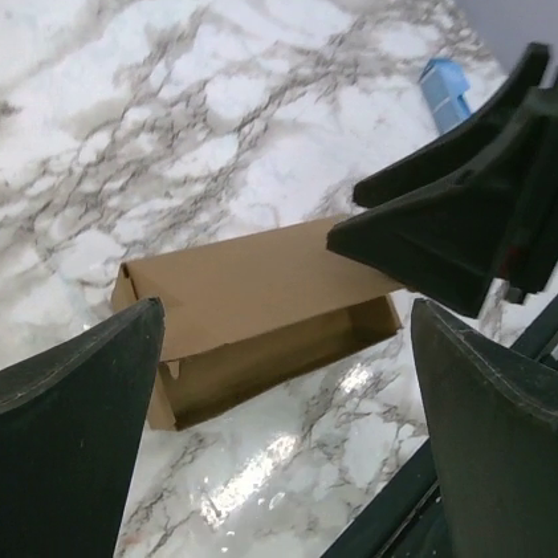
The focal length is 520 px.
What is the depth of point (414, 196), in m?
0.230
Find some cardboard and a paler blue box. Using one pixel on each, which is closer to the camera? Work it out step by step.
Cardboard: at (298, 313), depth ≈ 26.0 cm
Paler blue box: at (443, 80), depth ≈ 55.7 cm
Depths: 26.0 < 55.7
Closer: cardboard
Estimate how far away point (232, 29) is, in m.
0.484
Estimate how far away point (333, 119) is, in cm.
50.1
